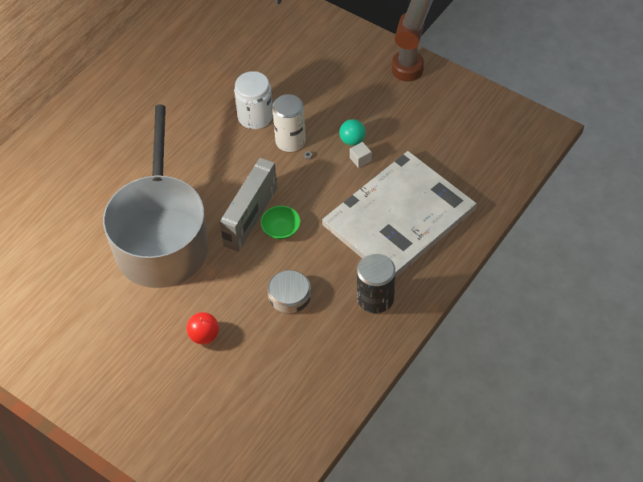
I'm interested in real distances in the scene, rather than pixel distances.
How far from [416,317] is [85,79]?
97.1cm

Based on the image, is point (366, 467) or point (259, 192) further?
point (366, 467)

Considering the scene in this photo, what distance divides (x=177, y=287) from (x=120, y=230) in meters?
0.184

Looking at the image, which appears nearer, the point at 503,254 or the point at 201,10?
the point at 201,10

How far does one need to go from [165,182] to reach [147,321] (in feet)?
0.947

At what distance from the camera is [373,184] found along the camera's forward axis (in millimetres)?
2450

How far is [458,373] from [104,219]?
51.43 inches

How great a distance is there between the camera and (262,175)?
7.827 feet

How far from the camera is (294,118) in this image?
8.003ft

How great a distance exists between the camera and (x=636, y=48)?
3914 mm

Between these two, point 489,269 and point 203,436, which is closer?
point 203,436

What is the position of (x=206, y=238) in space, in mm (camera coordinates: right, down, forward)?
(-233, -6, 2366)

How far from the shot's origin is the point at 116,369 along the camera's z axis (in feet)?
7.358

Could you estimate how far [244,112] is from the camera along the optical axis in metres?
2.523

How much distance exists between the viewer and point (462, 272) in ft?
7.701

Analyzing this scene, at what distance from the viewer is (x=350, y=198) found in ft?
7.977

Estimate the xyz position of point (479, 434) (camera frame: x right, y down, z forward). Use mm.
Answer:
(426, 521, 3138)
